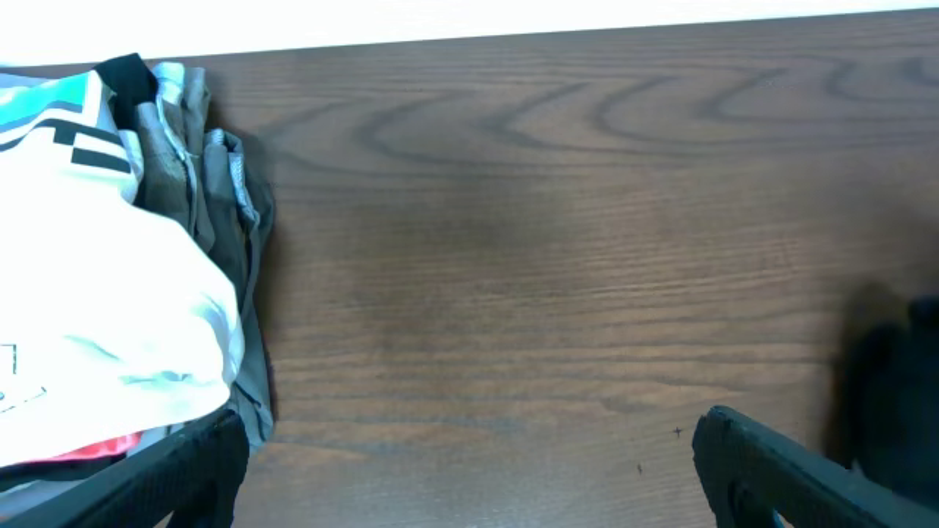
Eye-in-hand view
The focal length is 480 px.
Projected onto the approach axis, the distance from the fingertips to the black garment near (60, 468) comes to 10 cm.
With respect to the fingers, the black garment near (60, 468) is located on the left.
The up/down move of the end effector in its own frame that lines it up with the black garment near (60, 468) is 13 cm down.
